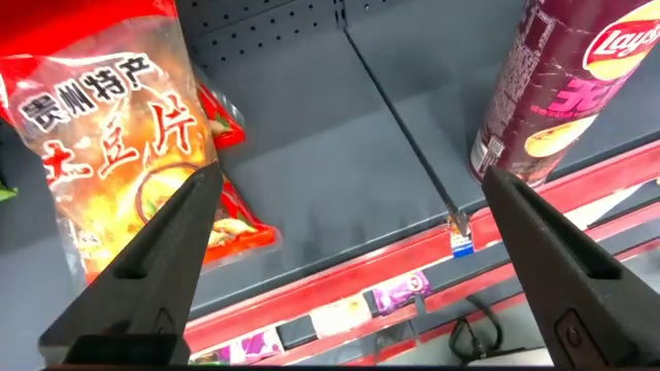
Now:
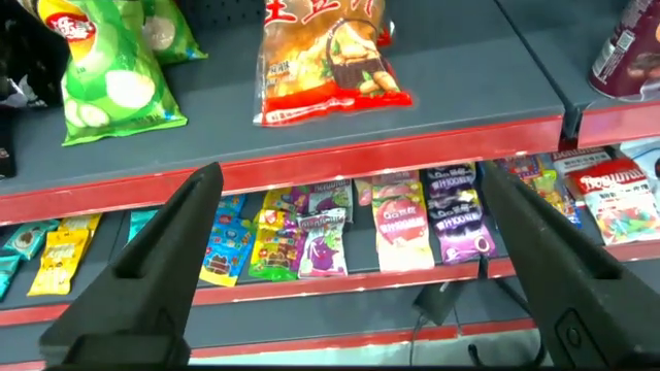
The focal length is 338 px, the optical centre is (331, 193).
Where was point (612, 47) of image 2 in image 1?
[484, 148]
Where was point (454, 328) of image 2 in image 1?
[411, 336]
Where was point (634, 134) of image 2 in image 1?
hidden
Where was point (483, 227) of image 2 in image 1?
hidden
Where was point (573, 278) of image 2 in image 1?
on the gripper
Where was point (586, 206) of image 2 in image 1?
hidden
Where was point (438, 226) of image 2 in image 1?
hidden
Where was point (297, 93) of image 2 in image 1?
hidden
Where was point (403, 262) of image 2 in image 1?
[339, 320]
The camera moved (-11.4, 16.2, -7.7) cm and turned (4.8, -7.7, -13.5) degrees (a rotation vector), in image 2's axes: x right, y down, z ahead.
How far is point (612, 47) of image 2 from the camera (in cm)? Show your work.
In image 1: (484, 148)
Lens distortion: small
With the camera's turn undone = (484, 148) rotated by (-4.8, 7.7, 13.5) degrees = (545, 219)
Parallax in y = 219 - 47 = 172 px
Pixels from centre = 219 - 193 = 26 px
Depth = (focal length * move down - pixels from centre * move ahead) / parallax = (338 * 16.2 - 26 * (-7.7)) / 172 = (5475.6 - (-200.2)) / 172 = 5675.8 / 172 = 33.0 cm
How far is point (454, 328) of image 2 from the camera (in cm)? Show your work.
In image 1: (411, 336)
Lens distortion: small
With the camera's turn undone = (411, 336) rotated by (-4.8, 7.7, 13.5) degrees = (422, 398)
Parallax in y = 398 - 328 = 70 px
Pixels from centre = 398 - 193 = 205 px
Depth = (focal length * move down - pixels from centre * move ahead) / parallax = (338 * 16.2 - 205 * (-7.7)) / 70 = (5475.6 - (-1578.5)) / 70 = 7054.1 / 70 = 100.8 cm
